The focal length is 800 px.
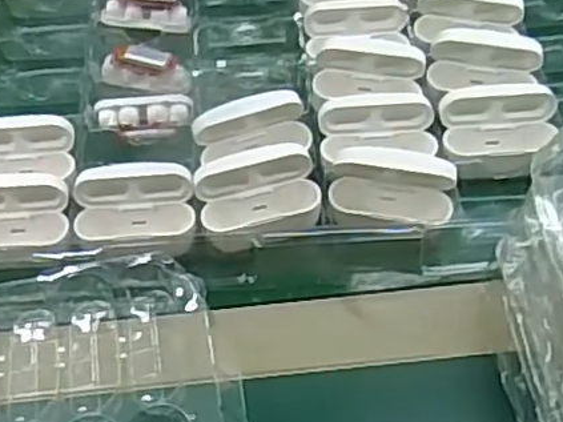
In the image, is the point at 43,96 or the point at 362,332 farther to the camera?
the point at 43,96

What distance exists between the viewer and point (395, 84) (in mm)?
501

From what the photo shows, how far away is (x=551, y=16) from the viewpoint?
565mm

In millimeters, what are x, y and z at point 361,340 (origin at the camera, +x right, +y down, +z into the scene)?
(41, 67, 428)

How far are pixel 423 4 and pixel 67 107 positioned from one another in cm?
24.3

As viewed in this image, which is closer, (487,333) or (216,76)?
(487,333)

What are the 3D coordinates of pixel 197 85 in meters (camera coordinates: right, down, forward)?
(-0.056, -0.083, 0.526)

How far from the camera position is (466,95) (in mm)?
479

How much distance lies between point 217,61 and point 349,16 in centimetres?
9.4

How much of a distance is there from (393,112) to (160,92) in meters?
0.152

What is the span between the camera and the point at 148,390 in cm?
40.1

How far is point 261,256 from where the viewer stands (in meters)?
0.459

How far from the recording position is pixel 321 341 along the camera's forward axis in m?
0.424

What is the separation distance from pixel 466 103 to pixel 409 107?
0.113 ft

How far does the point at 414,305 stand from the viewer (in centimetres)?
43.5

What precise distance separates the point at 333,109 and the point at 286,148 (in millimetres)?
46

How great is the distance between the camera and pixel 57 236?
17.38 inches

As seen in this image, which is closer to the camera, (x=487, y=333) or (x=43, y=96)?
(x=487, y=333)

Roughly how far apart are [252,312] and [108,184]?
0.108 metres

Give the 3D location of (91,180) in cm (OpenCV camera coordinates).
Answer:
(-10.6, -1.7, 44.2)

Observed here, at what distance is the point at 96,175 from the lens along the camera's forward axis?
1.451 ft
